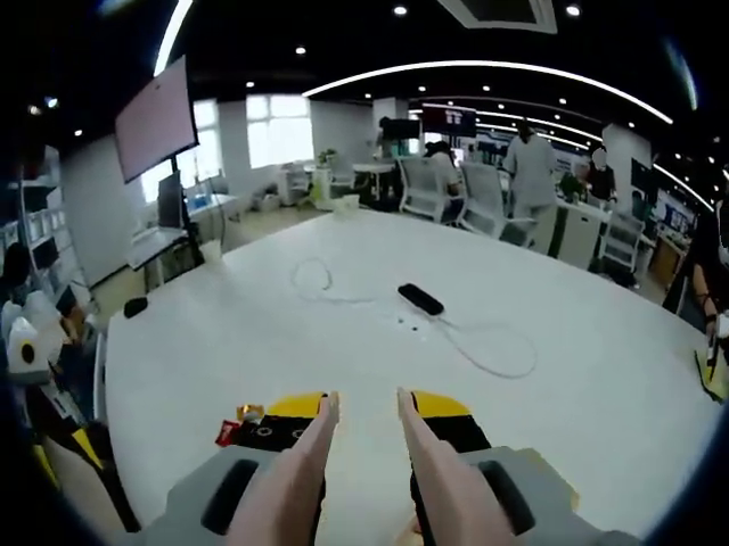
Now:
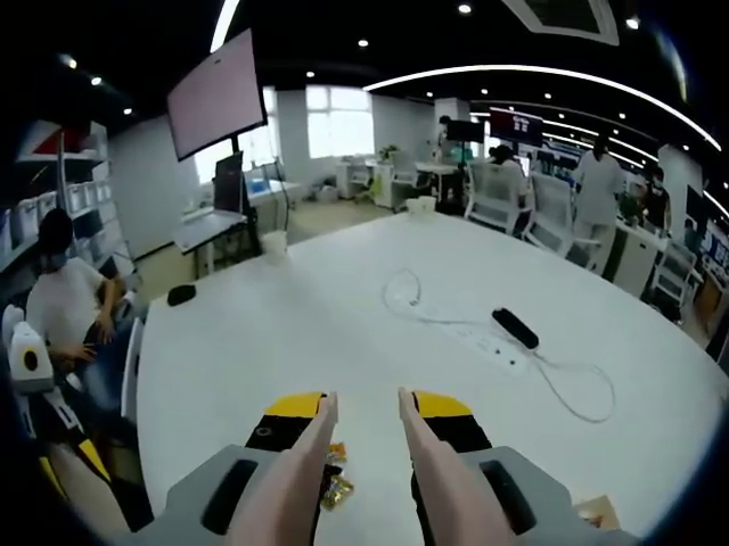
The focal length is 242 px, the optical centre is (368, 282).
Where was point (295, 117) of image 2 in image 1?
[236, 129]
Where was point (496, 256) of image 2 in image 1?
[412, 241]
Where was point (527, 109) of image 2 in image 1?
[466, 103]
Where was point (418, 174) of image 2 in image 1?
[355, 175]
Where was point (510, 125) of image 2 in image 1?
[443, 119]
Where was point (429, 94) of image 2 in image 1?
[368, 96]
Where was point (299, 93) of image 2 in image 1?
[239, 104]
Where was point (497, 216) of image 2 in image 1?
[427, 206]
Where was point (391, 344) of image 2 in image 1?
[304, 323]
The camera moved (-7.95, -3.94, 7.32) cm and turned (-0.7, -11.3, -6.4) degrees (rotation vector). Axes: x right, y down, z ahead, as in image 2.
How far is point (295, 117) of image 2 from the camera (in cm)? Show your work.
Match in image 1: (236, 129)
Lens distortion: too large to triangulate
Depth ≈ 378.6 cm
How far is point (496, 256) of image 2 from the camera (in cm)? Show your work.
Match in image 1: (412, 241)
Lens distortion: too large to triangulate
Depth ≈ 66.2 cm
